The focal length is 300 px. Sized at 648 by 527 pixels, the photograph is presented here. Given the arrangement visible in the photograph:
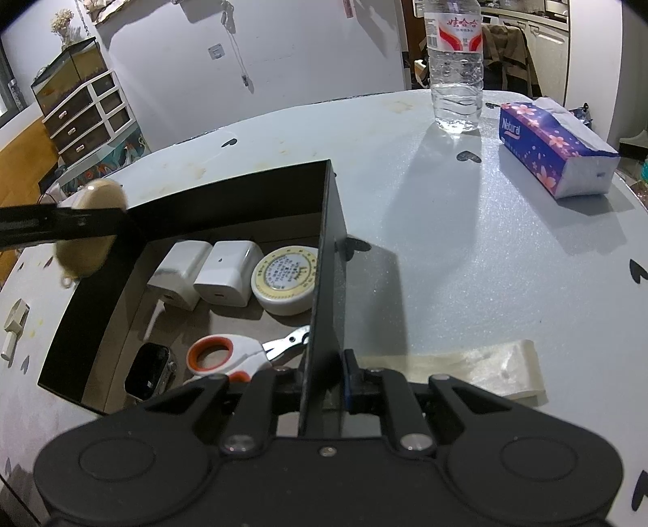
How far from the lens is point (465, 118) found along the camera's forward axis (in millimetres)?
302

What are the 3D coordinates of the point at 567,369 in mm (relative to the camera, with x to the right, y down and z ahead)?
(143, 53, 135)

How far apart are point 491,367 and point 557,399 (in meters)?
0.050

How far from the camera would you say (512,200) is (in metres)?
0.228

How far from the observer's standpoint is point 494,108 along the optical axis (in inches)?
13.87

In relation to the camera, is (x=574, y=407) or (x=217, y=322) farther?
(x=217, y=322)

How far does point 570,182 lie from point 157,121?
4.595 feet

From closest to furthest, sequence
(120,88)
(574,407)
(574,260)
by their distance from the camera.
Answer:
1. (574,407)
2. (574,260)
3. (120,88)

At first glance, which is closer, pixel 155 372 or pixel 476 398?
pixel 476 398

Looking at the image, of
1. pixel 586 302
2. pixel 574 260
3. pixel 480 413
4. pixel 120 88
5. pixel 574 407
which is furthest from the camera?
pixel 120 88

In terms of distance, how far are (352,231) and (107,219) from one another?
0.186 meters

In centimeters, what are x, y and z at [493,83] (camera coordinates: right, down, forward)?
(61.2, -74.6, 83.1)

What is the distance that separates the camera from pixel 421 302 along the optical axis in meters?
0.188

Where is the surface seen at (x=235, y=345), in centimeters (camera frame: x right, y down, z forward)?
(-6.1, 4.1, 18.3)

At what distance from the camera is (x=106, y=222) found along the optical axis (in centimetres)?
15.6

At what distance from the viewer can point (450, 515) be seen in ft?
0.115

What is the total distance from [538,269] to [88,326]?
34.2 cm

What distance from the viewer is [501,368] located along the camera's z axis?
14.0cm

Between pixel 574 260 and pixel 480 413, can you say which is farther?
pixel 574 260

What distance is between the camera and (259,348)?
179mm

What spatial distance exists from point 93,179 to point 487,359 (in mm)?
1326

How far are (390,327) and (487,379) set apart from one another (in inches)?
2.67

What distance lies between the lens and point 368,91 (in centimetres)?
97.0
